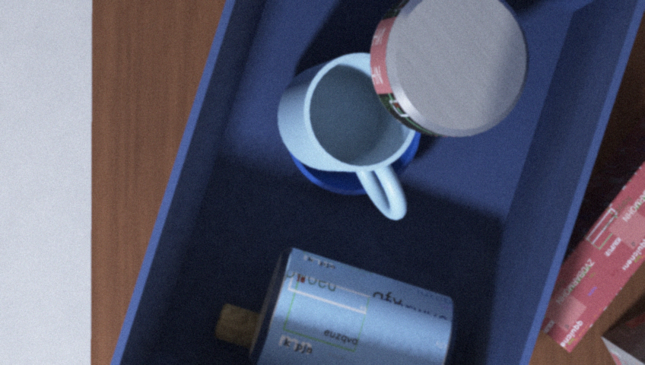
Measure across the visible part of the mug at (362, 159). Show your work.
True size ≈ 10.3 cm
Edge pixels: (309, 68), (397, 218)
Size in the image = sqrt((397 - 309)^2 + (218 - 68)^2) = 174 px
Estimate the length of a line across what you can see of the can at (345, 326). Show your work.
True size ≈ 11.2 cm
Edge pixels: (263, 303), (451, 357)
Size in the image = sqrt((451 - 263)^2 + (357 - 303)^2) = 196 px
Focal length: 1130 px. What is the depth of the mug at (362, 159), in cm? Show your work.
Depth = focal length * true size / size in the image = 1130 * 10.3 / 174 = 66.9 cm
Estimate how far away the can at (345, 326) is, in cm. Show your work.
Depth = focal length * true size / size in the image = 1130 * 11.2 / 196 = 64.6 cm
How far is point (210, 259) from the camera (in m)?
0.73
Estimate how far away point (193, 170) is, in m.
0.62
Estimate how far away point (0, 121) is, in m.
1.33
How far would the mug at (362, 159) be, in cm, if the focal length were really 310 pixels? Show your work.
Depth = focal length * true size / size in the image = 310 * 10.3 / 174 = 18.4 cm
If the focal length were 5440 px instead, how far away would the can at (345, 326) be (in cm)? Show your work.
Depth = focal length * true size / size in the image = 5440 * 11.2 / 196 = 310.9 cm
